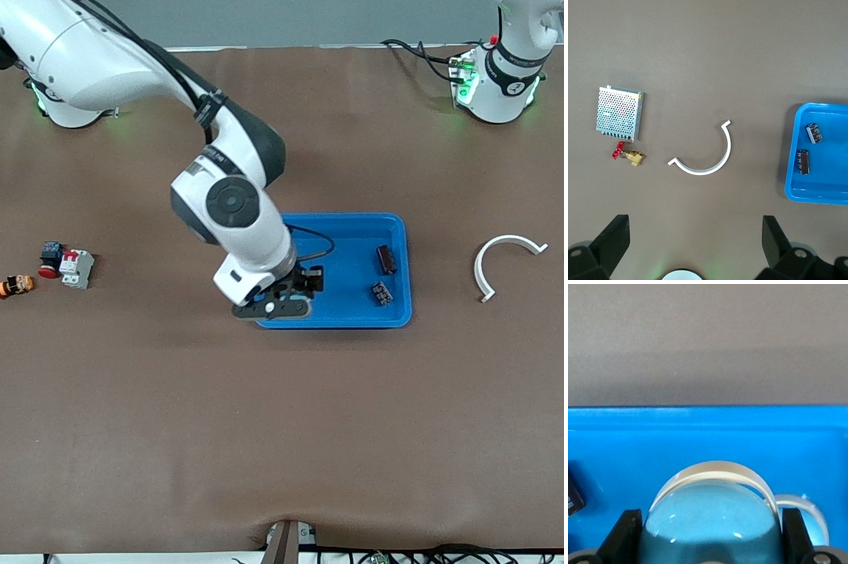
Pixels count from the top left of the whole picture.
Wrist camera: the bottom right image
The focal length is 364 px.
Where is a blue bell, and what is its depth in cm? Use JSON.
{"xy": [712, 540], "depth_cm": 12.3}
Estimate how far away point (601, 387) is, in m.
0.318
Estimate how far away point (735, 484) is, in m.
0.142
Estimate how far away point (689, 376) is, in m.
0.300
